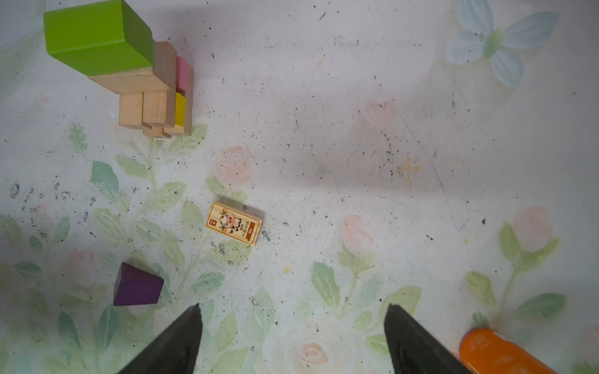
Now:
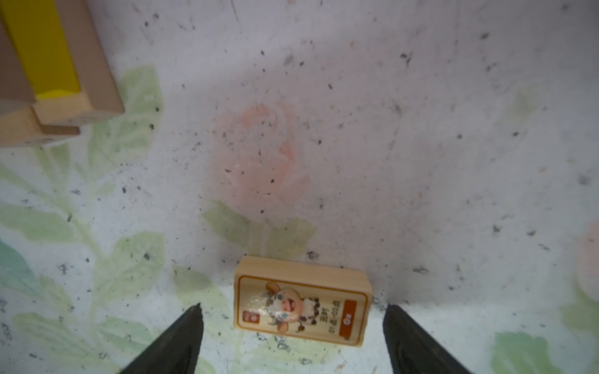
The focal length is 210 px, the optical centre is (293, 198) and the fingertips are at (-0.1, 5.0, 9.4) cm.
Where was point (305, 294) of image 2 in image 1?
[236, 216]
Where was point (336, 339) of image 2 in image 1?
[244, 240]
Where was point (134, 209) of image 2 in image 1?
[179, 171]
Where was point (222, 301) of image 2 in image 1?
[201, 221]
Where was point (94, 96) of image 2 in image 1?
[185, 128]
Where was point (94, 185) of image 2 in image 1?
[167, 158]
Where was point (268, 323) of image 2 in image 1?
[218, 227]
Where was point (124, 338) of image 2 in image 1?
[146, 232]
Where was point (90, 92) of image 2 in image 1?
[185, 127]
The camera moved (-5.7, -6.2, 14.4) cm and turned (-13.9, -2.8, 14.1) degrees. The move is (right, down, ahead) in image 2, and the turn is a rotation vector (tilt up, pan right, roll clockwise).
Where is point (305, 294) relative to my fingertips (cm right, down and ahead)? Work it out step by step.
Same point in image 1: (236, 216)
Lens distortion: small
Corrected for the turn = (236, 216) rotated by (13.9, 2.8, -14.1) degrees = (247, 177)
Parallax in y = 177 - 294 = -117 px
Pixels from centre = 177 - 198 = -21 px
Depth = (focal length * move down - pixels from centre * move ahead) / parallax = (210 * (-6.2) - (-21) * 14.4) / (-117) = (-1302 - (-302.4)) / (-117) = -999.6 / (-117) = 8.5 cm
Right of the camera: about 0.5 cm
Down from the camera: about 3.6 cm
From the fingertips = (right, down, depth) - fingertips = (0.5, 3.6, 8.5) - (-0.1, 5.0, 9.4) = (0.6, -1.4, -0.9) cm
Between the fingers? maybe
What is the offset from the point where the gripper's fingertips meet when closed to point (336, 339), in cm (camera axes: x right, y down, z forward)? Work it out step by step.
Same point in image 1: (244, 240)
Lens distortion: small
Corrected for the turn = (244, 240) rotated by (13.9, 2.8, -14.1) degrees = (261, 198)
Parallax in y = 198 - 339 = -141 px
Pixels from centre = 198 - 198 = 0 px
Depth = (focal length * move down - pixels from centre * move ahead) / parallax = (210 * (-6.2) - 0 * 14.4) / (-141) = (-1302 - 0) / (-141) = -1302 / (-141) = 9.2 cm
Right of the camera: about 1.9 cm
Down from the camera: about 5.8 cm
From the fingertips = (right, down, depth) - fingertips = (1.9, 5.8, 9.2) - (-0.1, 5.0, 9.4) = (2.0, 0.8, -0.2) cm
Between the fingers? yes
